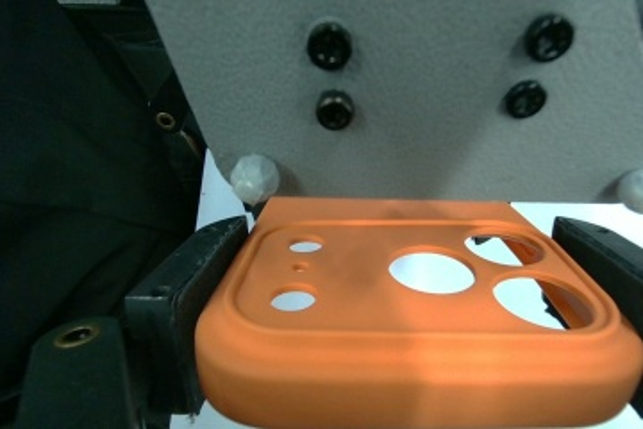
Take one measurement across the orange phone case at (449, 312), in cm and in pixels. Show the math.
True span ≈ 6.7 cm
Opposite edges: (204, 312), (618, 312)
Span in pixels = 618 - 204 = 414 px
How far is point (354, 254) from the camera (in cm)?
7.6
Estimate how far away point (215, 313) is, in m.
0.061
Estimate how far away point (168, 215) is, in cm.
27.5
